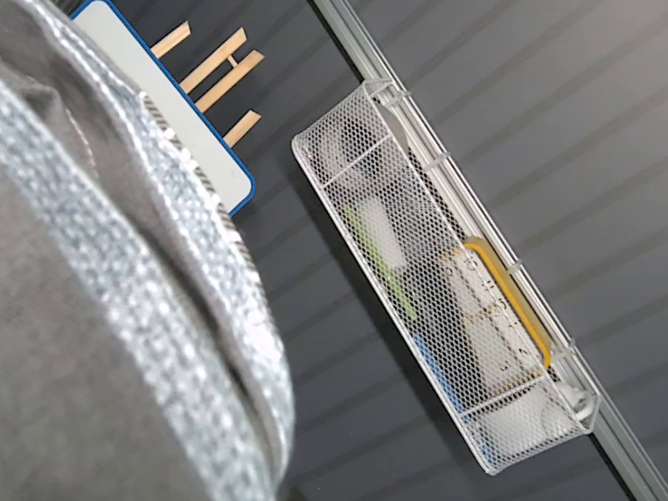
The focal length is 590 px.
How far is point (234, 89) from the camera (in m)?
0.845
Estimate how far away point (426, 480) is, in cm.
75.5
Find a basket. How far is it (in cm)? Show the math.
Position in the image: (500, 365)
Edges: (387, 311), (499, 243)
Size in pixels = √((499 − 387)² + (311 − 243)²) = 131 px
True size ≈ 15.0 cm
Depth = focal length × true size / size in pixels = 590 × 15.0 / 131 = 67.6 cm
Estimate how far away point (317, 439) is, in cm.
82.5
